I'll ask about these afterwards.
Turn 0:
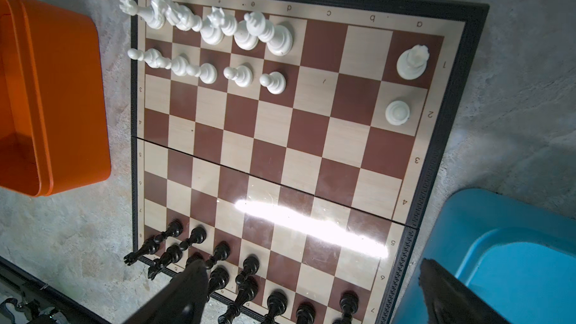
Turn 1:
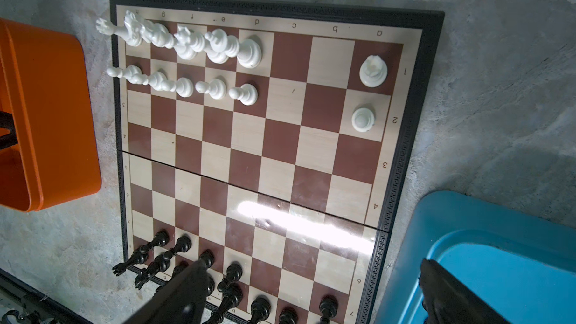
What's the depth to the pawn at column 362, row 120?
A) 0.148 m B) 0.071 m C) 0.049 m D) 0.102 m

A) 0.148 m

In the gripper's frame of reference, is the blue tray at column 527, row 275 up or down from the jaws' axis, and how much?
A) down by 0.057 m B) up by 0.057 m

A) down by 0.057 m

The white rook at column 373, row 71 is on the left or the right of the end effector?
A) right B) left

A) right

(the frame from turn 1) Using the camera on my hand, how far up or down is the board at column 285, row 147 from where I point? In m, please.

up by 0.010 m

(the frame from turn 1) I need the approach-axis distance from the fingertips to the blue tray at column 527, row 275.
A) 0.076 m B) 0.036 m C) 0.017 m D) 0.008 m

B) 0.036 m

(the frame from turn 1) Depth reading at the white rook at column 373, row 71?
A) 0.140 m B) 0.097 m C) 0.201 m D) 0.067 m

A) 0.140 m

